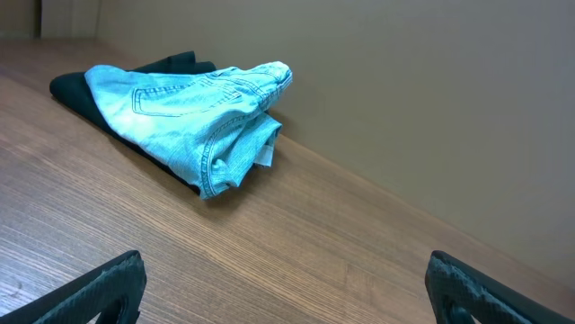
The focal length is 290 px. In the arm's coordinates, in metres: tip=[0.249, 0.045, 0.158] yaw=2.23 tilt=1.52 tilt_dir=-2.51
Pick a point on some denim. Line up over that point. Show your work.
Denim: pixel (194, 118)
Going straight down, the gripper lands: below the image
Gap right in the image: about -0.081 m
Gap up in the image: about 0.279 m
Image right, in the arm's axes = (cos(yaw), sin(yaw)) = (cos(2.23), sin(2.23)) = (-0.612, 0.790)
Image up, in the arm's axes = (-sin(yaw), cos(yaw)) = (-0.790, -0.612)
Move = gap right * image right + gap up * image up = -0.081 * (-0.612, 0.790) + 0.279 * (-0.790, -0.612) = (-0.171, -0.235) m
New position = tip + move = (0.249, 0.045) + (-0.171, -0.235) = (0.078, -0.190) m
Length of the move = sqrt((-0.171)^2 + (-0.235)^2) = 0.291 m
Lined up before the move (within 0.02 m)? 0.291 >= 0.02, so no
